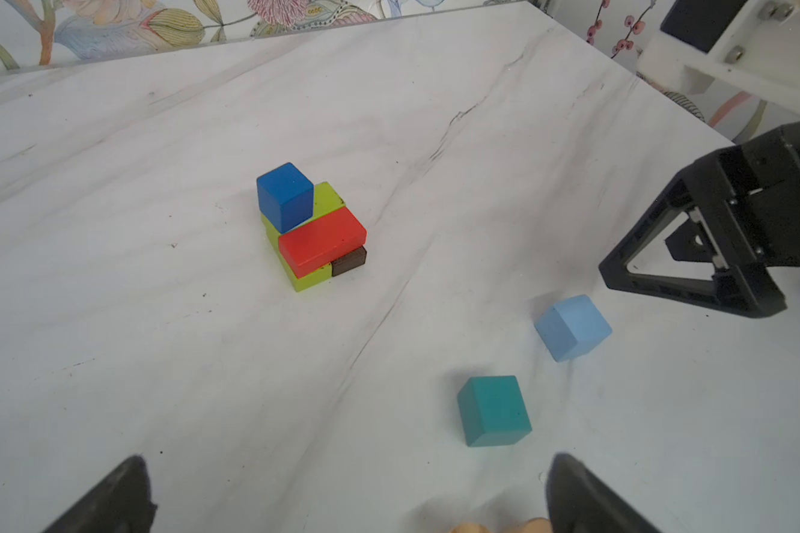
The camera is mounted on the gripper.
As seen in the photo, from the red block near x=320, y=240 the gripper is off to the right.
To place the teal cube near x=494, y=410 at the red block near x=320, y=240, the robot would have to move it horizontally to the left in the image.
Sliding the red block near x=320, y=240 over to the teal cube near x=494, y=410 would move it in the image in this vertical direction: down.
